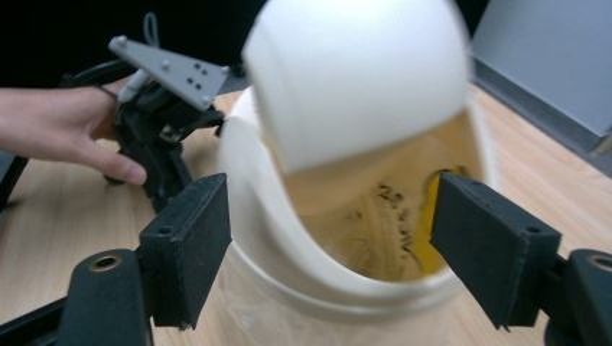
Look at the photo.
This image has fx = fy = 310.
Give me the range from the camera to the spot at pixel (449,111). (in centimeters) Leave out the unit. Answer: 12.6
Give me the range from the camera to the spot at pixel (16,179). (in centimeters) Leave out the unit. Answer: 29.9
Give me the range from the camera to the spot at pixel (199,150). (in centimeters) Leave out the unit. Answer: 35.7
Give me the range from the camera to the spot at pixel (35,186). (in centimeters) Leave out the unit. Answer: 32.3
Give me the range from the camera to the spot at pixel (202,43). (in centimeters) Leave out the unit. Answer: 124.7
Give me the range from the camera to the spot at pixel (64,111). (in centimeters) Leave out the unit. Answer: 22.5
If I'm looking through this camera, how far away is the spot at pixel (554,192), in centimeters? Leave out the unit. Answer: 32.9
